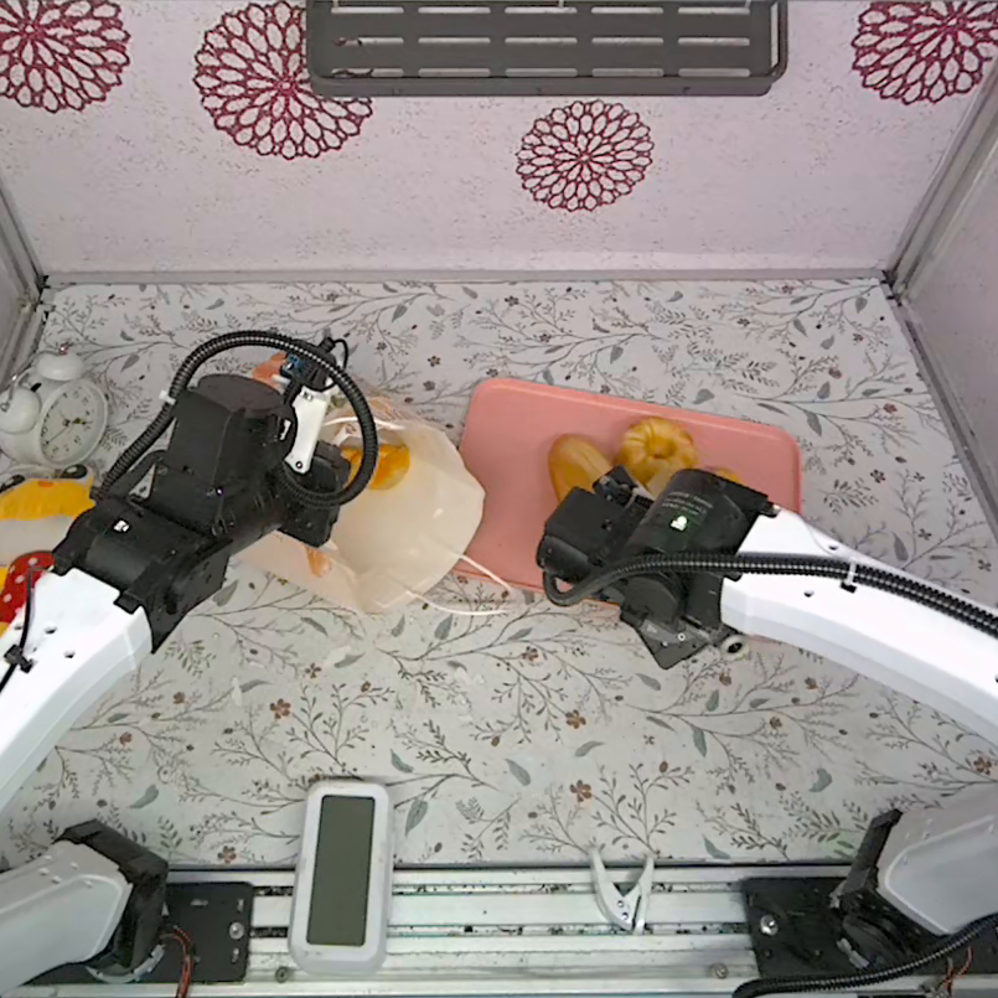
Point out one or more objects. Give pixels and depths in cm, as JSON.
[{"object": "white digital timer", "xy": [340, 920], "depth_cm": 72.4}, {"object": "white alarm clock", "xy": [57, 418], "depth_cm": 99.9}, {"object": "white plastic clip", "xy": [625, 911], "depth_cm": 75.3}]
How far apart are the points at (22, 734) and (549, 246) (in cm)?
95.2
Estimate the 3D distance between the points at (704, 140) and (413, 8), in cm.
40.8
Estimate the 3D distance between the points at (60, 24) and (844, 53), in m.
0.869
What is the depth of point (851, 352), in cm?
116.9
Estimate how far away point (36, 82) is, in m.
1.054
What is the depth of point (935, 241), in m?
1.207
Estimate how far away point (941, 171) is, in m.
1.145
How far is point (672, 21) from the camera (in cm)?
95.5
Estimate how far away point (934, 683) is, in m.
0.469
